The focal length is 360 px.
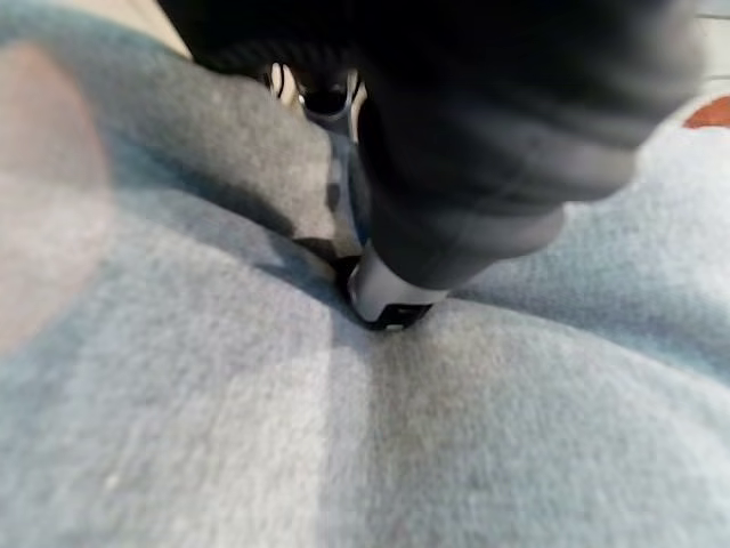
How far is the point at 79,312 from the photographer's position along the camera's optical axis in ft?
0.212

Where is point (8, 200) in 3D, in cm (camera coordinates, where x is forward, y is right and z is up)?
(6.2, -6.4, 1.7)

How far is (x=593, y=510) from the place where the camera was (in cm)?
5.5

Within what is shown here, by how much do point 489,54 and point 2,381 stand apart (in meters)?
0.083

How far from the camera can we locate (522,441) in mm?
68

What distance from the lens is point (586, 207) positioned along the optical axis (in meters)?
0.086

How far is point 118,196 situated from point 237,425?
0.055 m

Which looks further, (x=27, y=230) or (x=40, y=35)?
(x=40, y=35)

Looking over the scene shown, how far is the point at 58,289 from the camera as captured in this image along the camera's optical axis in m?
0.062

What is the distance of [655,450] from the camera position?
0.061 meters

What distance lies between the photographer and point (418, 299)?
0.076 m

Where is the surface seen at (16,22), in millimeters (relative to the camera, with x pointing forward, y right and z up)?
(87, -90, 69)

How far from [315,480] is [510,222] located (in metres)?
0.057

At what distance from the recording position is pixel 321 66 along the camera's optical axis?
9.3 centimetres

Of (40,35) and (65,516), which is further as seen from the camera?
(40,35)

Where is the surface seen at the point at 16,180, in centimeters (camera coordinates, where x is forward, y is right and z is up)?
(6.5, -6.6, 2.1)

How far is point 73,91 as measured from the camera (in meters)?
0.086

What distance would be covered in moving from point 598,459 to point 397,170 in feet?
0.200

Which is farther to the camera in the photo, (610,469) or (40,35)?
(40,35)
